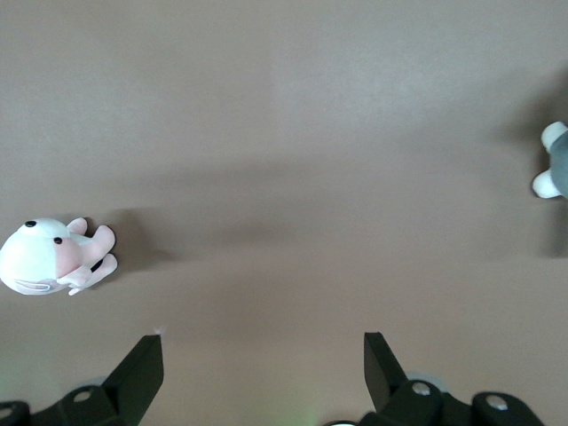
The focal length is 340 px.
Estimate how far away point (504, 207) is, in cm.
53.8
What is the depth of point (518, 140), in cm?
51.1
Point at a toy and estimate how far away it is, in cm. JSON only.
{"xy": [48, 256], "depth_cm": 48.7}
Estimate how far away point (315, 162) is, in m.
0.553
